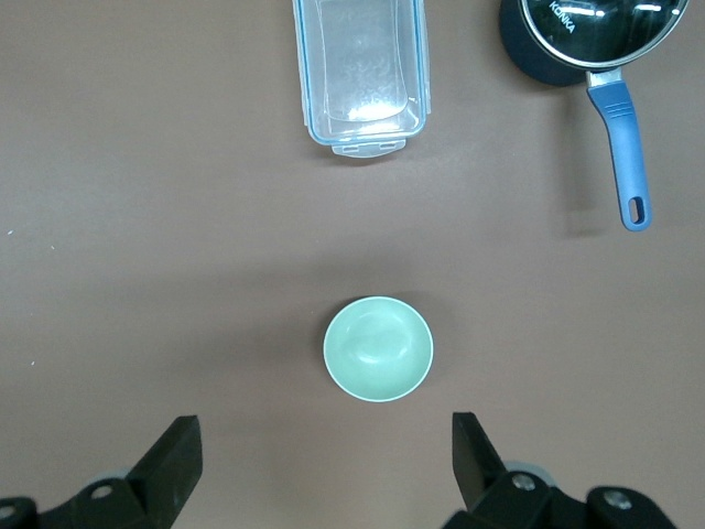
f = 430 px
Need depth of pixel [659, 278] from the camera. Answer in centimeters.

55 centimeters

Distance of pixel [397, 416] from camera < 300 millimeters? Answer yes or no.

No

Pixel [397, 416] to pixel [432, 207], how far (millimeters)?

288 millimeters

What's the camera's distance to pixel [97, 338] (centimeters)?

58 centimeters

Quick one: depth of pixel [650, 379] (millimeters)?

567 millimeters

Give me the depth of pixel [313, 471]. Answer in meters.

0.60 meters

